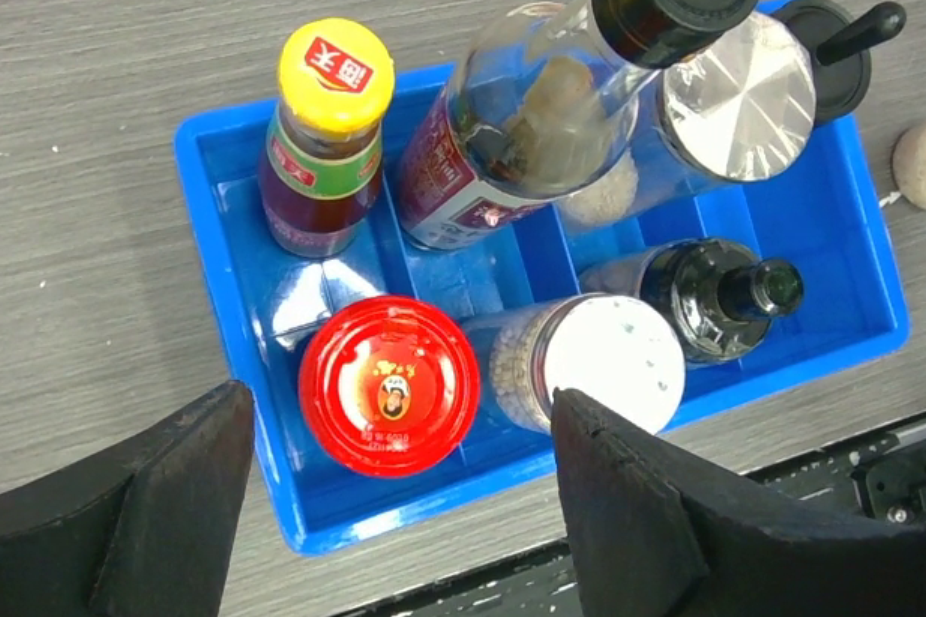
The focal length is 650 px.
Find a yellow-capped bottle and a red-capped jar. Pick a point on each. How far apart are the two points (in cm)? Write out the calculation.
Yellow-capped bottle: pixel (320, 159), depth ~ 20.8 cm
Red-capped jar: pixel (390, 376), depth ~ 23.3 cm
Difference in the image plane ~ 7.5 cm
Depth difference = 23.3 - 20.8 = 2.5 cm
Total distance = sqrt(difference in the image plane**2 + depth difference**2) = sqrt(7.5**2 + 2.5**2) = 7.9 cm
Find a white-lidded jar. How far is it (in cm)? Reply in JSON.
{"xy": [590, 343], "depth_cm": 23.5}
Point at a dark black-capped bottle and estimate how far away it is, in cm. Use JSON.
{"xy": [722, 293], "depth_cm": 27.8}
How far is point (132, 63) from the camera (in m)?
0.35
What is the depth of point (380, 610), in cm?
37.7
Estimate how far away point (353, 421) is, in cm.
23.0
